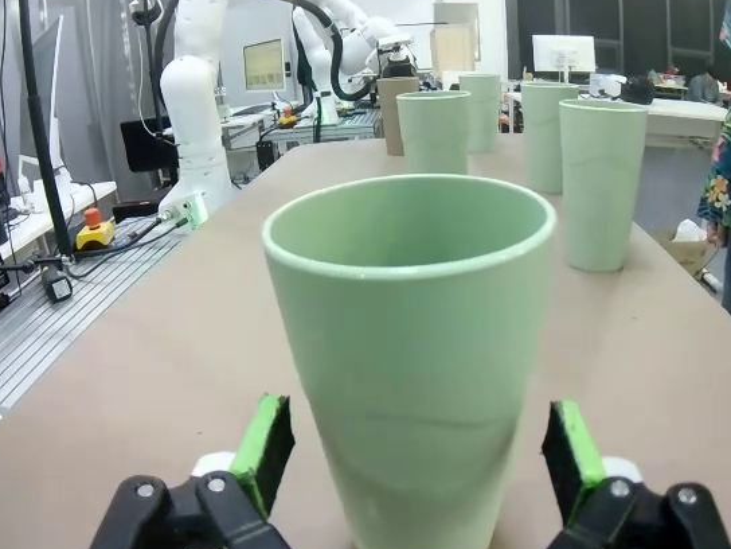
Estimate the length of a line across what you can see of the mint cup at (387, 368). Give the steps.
Actual size ≈ 7.1 cm
Edges: (297, 368), (532, 368)
Size in the image = 532 − 297 = 235 px
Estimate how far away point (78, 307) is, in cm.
76.4
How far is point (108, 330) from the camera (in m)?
0.411
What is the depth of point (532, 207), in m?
0.154
